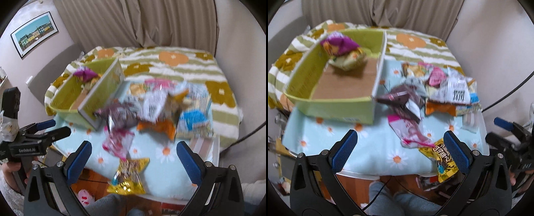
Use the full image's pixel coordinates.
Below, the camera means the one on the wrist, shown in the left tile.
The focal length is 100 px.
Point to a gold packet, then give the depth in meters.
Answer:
(128, 176), 0.196 meters

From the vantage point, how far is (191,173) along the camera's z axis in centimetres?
7.0

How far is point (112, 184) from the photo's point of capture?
0.188m

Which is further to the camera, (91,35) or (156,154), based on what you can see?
(91,35)

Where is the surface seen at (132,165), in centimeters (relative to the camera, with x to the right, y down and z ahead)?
(-0.2, 12.2, 21.9)

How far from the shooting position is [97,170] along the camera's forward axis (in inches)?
10.40

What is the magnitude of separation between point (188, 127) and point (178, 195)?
17.6 centimetres

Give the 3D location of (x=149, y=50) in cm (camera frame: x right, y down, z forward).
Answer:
(17.7, -67.4, 94.7)

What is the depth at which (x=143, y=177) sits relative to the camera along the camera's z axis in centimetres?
22.8

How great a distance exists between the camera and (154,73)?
29.21 inches

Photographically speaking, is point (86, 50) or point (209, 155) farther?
point (86, 50)

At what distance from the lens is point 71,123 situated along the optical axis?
0.413 m

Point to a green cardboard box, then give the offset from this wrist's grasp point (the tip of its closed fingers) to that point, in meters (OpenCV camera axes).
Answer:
(66, 98), offset (-0.341, -0.113, 0.307)

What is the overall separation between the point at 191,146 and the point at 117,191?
8.21 inches

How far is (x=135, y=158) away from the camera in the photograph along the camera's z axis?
26.5 cm

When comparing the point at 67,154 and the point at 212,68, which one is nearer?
the point at 67,154

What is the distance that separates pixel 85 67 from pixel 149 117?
38.2 centimetres

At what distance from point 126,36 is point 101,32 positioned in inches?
15.64

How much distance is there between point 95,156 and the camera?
11.65 inches
